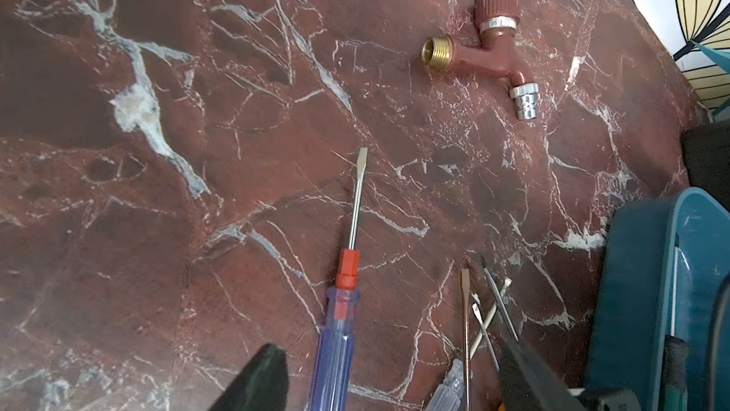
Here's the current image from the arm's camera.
> To tow the brown tap fitting near column 495, row 60 over to the screwdriver near column 331, row 376, which way should the robot drag it, right or left?
left
> If a plate must go to the left of both the screwdriver near column 331, row 376 and the brown tap fitting near column 495, row 60 in the image, which one must it go beside, the screwdriver near column 331, row 376 or the brown tap fitting near column 495, row 60?
the screwdriver
